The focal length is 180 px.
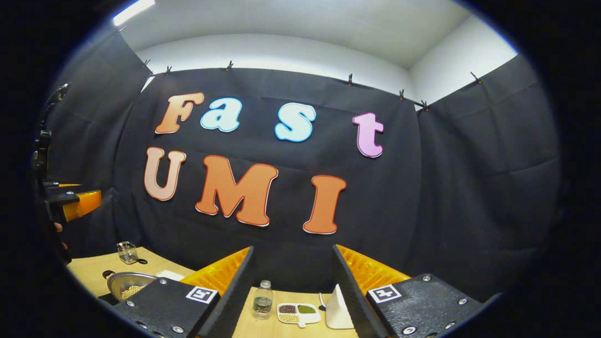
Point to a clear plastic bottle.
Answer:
(262, 304)

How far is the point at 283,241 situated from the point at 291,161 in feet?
1.373

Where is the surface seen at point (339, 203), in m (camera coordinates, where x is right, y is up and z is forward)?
(0.184, -0.176, 0.817)

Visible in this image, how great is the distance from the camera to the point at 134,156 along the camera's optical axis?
28.44 inches

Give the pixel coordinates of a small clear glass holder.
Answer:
(127, 251)

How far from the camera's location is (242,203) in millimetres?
784

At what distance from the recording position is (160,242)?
707 mm

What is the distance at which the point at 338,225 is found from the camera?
0.800 m

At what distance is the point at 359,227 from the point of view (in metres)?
0.810

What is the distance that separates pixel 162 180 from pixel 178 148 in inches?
8.28

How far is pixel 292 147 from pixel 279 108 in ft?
0.823

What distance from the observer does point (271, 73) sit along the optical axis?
3.012 feet

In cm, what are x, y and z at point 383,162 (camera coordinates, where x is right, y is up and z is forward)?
(43.3, 4.4, 88.4)

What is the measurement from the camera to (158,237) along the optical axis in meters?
0.709

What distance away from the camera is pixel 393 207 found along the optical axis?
85.4cm

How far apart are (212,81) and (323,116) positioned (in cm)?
67.4
